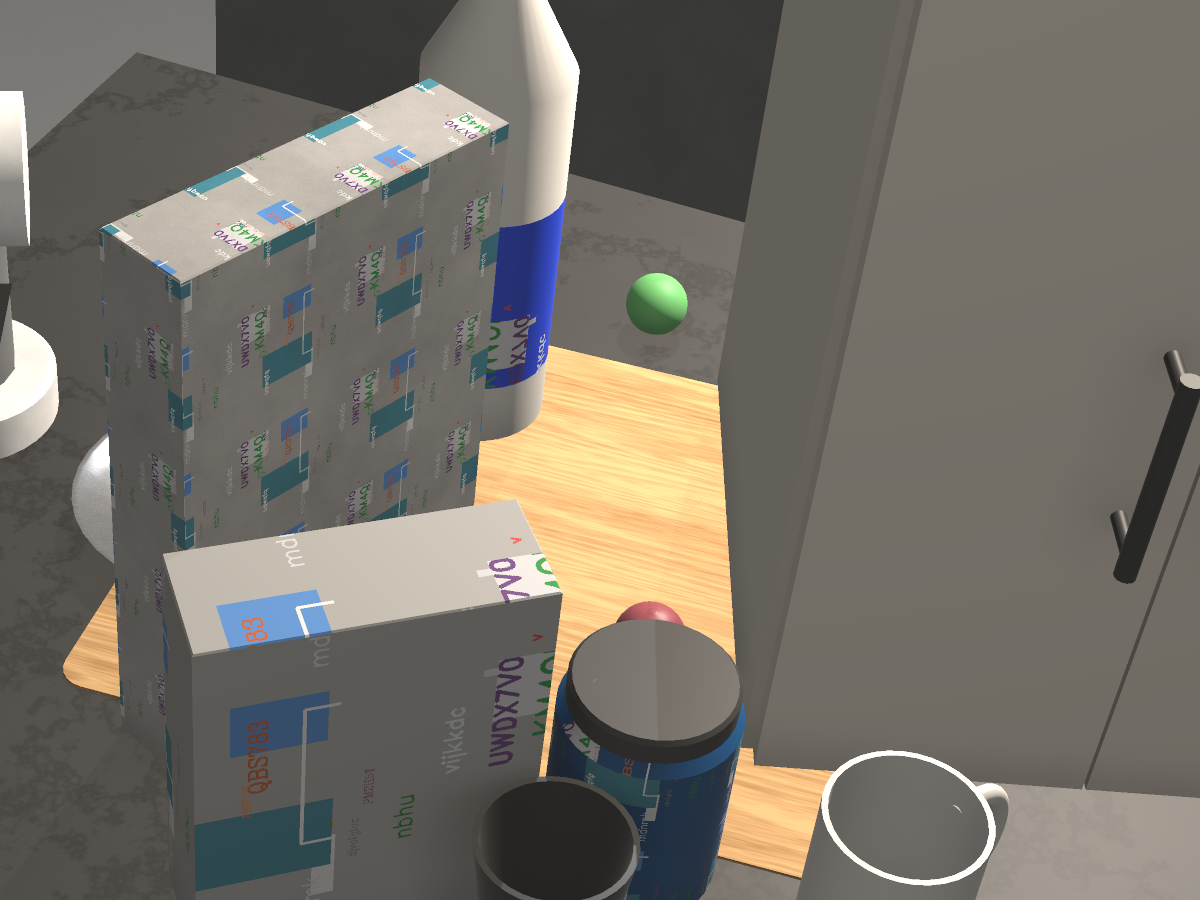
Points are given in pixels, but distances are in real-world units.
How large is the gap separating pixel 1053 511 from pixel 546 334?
0.38m

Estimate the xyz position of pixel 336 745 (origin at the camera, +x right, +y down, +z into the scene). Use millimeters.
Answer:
(-113, 127, 952)

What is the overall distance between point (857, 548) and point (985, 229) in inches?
7.33

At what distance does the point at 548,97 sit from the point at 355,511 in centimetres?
25.9

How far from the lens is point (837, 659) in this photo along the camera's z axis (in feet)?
3.61

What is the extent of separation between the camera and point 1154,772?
115.4 centimetres

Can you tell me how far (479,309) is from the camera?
109.3cm

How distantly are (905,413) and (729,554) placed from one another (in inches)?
11.50

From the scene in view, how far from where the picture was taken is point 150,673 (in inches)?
42.52

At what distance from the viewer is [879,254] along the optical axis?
0.95 m

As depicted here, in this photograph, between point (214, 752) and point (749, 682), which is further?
point (749, 682)

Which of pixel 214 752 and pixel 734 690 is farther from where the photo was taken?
pixel 734 690

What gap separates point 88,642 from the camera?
1.17m

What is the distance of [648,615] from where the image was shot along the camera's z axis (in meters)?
1.18

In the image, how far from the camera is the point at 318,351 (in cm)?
100.7

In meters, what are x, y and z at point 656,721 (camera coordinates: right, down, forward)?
(0.025, 0.122, 0.995)

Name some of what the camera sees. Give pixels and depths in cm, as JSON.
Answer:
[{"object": "box", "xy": [297, 348], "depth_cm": 99.4}]
